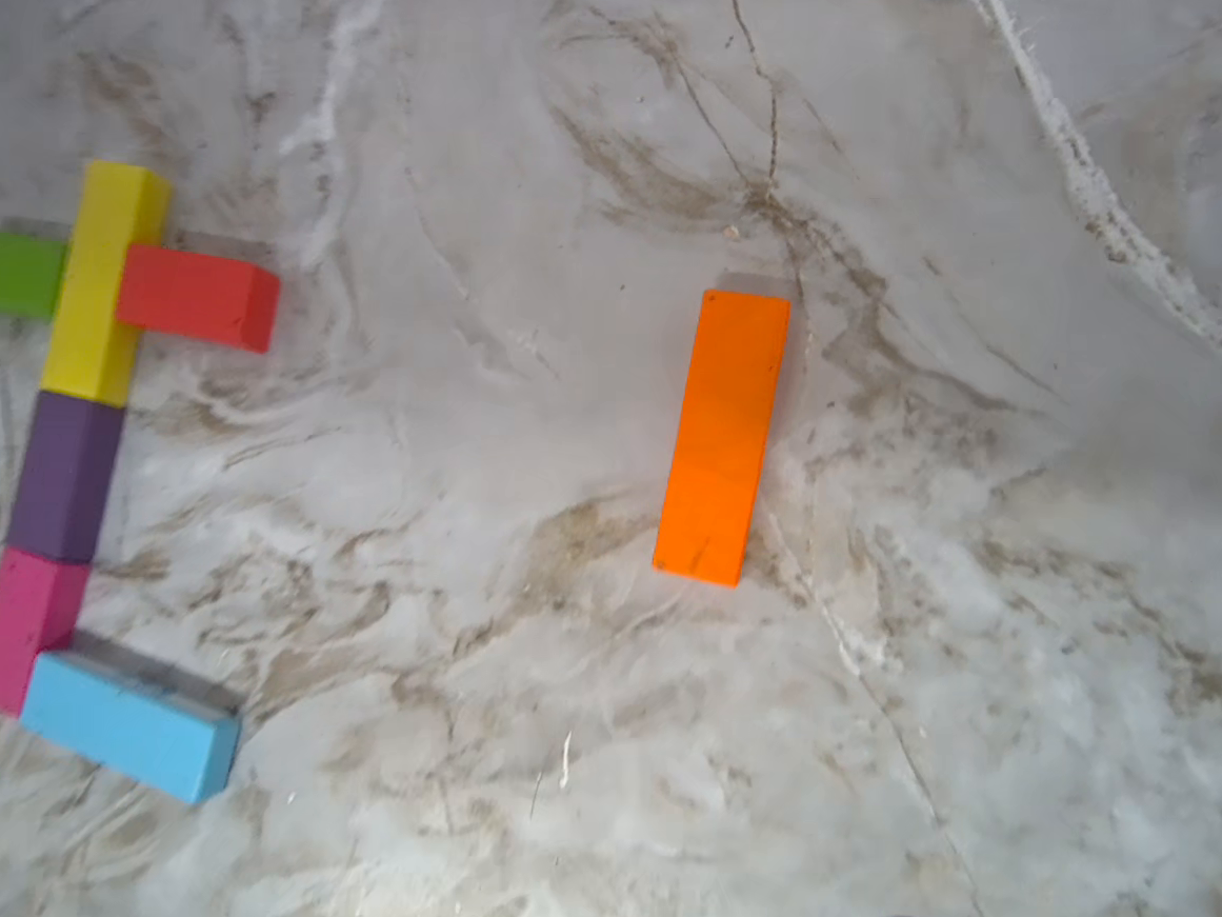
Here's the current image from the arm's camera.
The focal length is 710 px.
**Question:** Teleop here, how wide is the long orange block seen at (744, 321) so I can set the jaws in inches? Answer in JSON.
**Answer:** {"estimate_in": 1.1}

